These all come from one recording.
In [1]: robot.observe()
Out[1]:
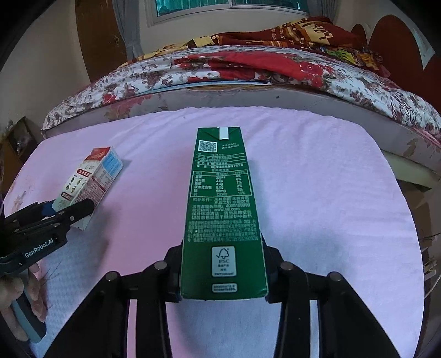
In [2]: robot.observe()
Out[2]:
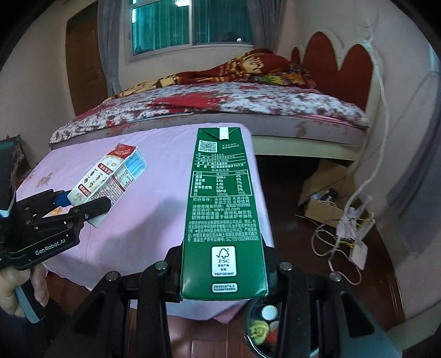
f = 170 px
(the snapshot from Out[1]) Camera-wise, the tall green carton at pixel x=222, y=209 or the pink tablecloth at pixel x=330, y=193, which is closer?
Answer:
tall green carton
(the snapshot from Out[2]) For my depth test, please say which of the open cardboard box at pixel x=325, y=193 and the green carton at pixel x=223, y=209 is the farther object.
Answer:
open cardboard box
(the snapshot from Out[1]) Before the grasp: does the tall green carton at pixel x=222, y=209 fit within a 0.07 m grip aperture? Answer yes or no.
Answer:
Yes
